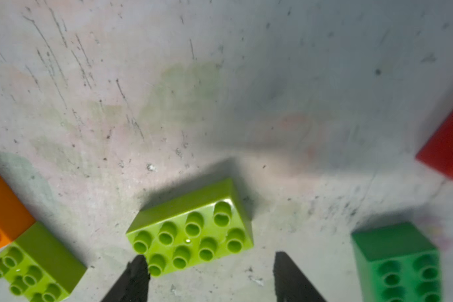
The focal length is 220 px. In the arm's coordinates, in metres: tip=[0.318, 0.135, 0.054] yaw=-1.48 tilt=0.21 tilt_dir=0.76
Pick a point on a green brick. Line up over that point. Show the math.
Green brick: at (194, 230)
Going straight down, the gripper lands at: (212, 224)
Gap right in the image ≈ -0.009 m
Gap up in the image ≈ -0.003 m
Image right, in the arm's axes = (cos(yaw), sin(yaw)) = (cos(-1.48), sin(-1.48)) = (0.091, -0.996)
Image up, in the arm's axes = (-sin(yaw), cos(yaw)) = (0.996, 0.091)
Move = gap right × image right + gap up × image up = -0.009 × (0.091, -0.996) + (-0.003) × (0.996, 0.091) = (-0.004, 0.009) m
New position = tip + move = (0.318, 0.135) + (-0.004, 0.009) = (0.314, 0.144) m
Distance to move = √((-0.004)² + 0.009²) = 0.010 m
Lined up before the move (within 0.02 m)? 0.010 < 0.02, so yes
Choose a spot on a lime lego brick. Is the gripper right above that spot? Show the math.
Lime lego brick: at (42, 271)
Going straight down, the gripper lands at: (212, 224)
Gap right in the image ≈ -0.109 m
Gap up in the image ≈ -0.044 m
Image right, in the arm's axes = (cos(yaw), sin(yaw)) = (cos(-1.48), sin(-1.48)) = (0.091, -0.996)
Image up, in the arm's axes = (-sin(yaw), cos(yaw)) = (0.996, 0.091)
Move = gap right × image right + gap up × image up = -0.109 × (0.091, -0.996) + (-0.044) × (0.996, 0.091) = (-0.054, 0.105) m
New position = tip + move = (0.318, 0.135) + (-0.054, 0.105) = (0.264, 0.240) m
Distance to move = √((-0.054)² + 0.105²) = 0.118 m
Lined up (within 0.02 m)? 0.118 ≥ 0.02, so no
